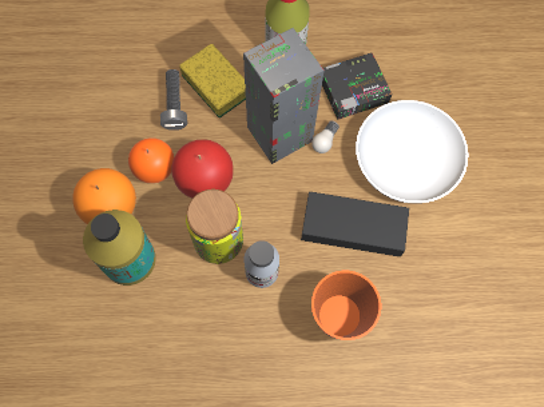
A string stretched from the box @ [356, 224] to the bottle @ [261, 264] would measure 0.156 m.
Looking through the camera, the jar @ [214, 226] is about 0.786 m away.
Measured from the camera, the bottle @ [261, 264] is 0.796 m away.
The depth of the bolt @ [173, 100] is 0.944 m.
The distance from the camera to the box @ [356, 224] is 0.880 m.
